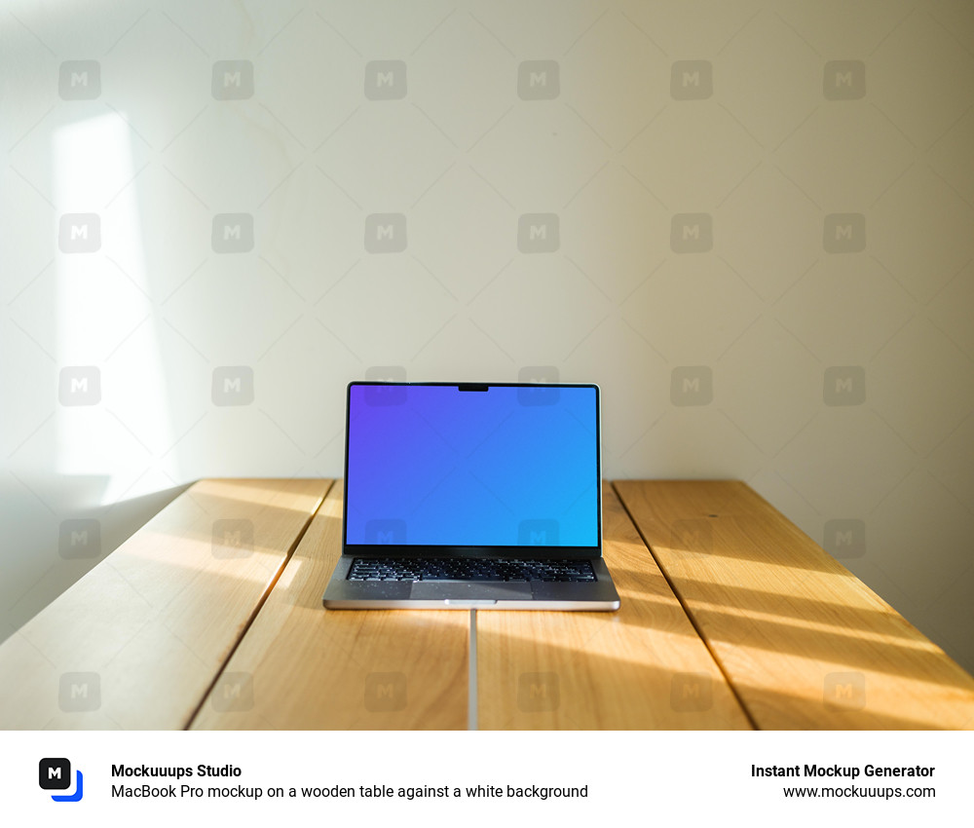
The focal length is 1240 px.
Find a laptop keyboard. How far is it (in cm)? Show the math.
Position in the image: (468, 570)
Edge pixels: (350, 570), (593, 572)
Apparent size = √((593 - 350)² + (572 - 570)²) = 243 px
Real size ≈ 28.1 cm
Distance from the camera = focal length · real size / apparent size = 1240 · 28.1 / 243 = 143.4 cm
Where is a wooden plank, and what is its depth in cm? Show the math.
Position in the image: (340, 656)
Edge pixels: (235, 652), (467, 661)
Apparent size = √((467 - 235)² + (661 - 652)²) = 232 px
Real size ≈ 23.0 cm
Distance from the camera = focal length · real size / apparent size = 1240 · 23.0 / 232 = 122.9 cm
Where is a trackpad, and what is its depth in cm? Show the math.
Position in the image: (469, 590)
Edge pixels: (411, 590), (530, 591)
Apparent size = √((530 - 411)² + (591 - 590)²) = 119 px
Real size ≈ 13.1 cm
Distance from the camera = focal length · real size / apparent size = 1240 · 13.1 / 119 = 136.5 cm
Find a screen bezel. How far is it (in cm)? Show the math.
Position in the image: (476, 549)
Edge pixels: (342, 503), (601, 483)
Apparent size = √((601 - 342)² + (503 - 483)²) = 260 px
Real size ≈ 30.6 cm
Distance from the camera = focal length · real size / apparent size = 1240 · 30.6 / 260 = 145.9 cm
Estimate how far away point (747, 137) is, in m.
1.841
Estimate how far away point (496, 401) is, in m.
1.497
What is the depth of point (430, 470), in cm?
147.9
